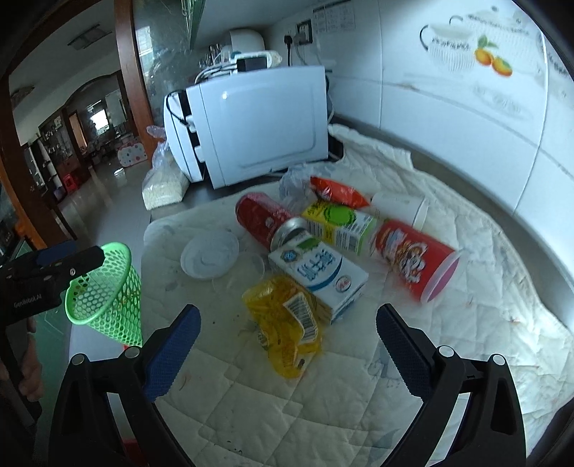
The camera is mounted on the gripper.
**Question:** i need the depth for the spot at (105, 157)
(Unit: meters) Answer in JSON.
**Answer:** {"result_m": 4.013}

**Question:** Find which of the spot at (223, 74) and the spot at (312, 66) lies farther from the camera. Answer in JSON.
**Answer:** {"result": "spot at (223, 74)"}

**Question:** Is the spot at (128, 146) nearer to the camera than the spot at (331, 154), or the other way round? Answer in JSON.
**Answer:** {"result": "spot at (331, 154)"}

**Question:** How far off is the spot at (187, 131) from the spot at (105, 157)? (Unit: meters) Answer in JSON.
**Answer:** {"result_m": 6.114}

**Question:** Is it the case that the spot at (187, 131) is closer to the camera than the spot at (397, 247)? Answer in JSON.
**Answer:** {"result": false}

